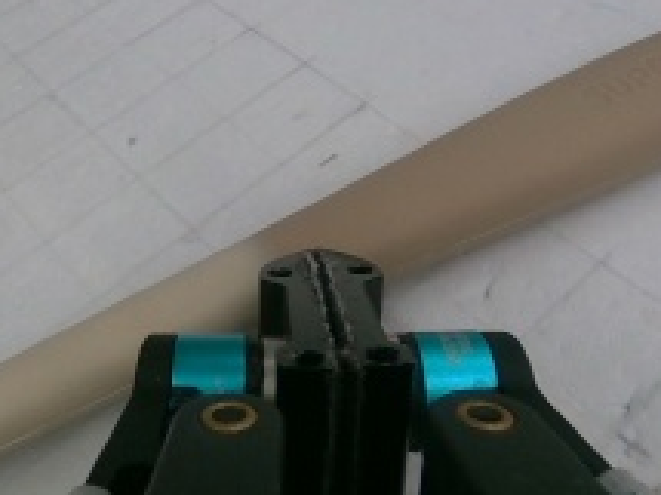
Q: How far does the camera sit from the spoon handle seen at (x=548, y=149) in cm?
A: 10.4
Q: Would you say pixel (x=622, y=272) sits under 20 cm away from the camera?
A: yes
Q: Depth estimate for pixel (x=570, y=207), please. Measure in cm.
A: 12.9
